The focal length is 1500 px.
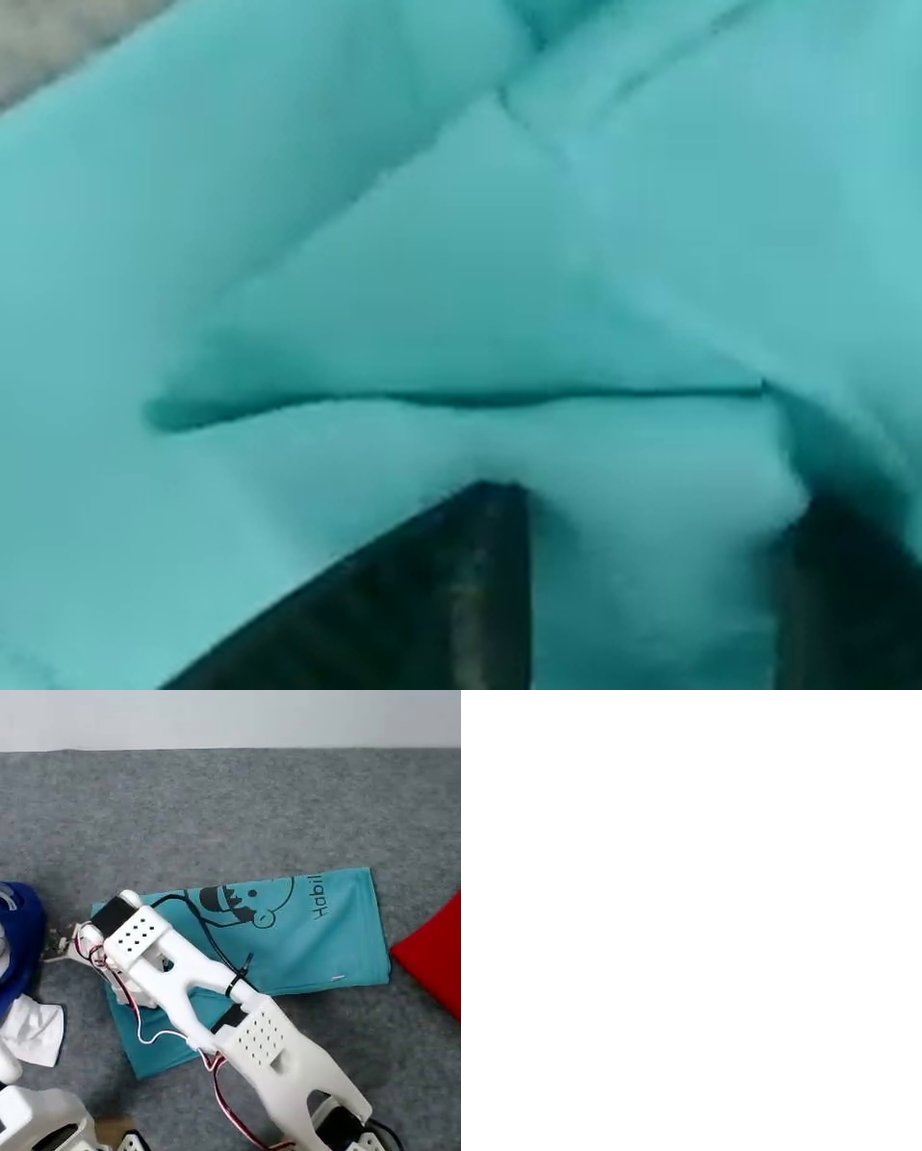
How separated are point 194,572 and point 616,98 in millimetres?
60

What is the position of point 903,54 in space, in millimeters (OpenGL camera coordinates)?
(27, 18, -91)

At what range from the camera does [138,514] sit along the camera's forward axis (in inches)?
5.14

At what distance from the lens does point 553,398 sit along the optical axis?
0.380 ft

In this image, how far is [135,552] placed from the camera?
0.133 metres

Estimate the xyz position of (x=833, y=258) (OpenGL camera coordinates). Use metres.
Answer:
(0.025, 0.006, -0.101)

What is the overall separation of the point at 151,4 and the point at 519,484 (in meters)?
0.046

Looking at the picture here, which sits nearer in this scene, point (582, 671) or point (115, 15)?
point (115, 15)

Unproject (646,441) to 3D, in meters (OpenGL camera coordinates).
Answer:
(0.014, -0.007, -0.115)

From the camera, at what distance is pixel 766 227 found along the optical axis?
3.96 inches

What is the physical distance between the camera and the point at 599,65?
0.096m

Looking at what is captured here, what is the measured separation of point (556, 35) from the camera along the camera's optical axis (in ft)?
0.322

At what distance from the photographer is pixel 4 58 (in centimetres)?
11.0

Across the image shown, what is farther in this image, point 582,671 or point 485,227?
point 582,671

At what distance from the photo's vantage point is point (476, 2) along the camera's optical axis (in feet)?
0.320

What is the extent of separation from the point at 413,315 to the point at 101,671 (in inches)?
2.02

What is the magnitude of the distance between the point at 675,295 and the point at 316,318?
28 millimetres

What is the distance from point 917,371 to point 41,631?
0.081m

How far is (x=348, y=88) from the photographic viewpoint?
0.104 metres
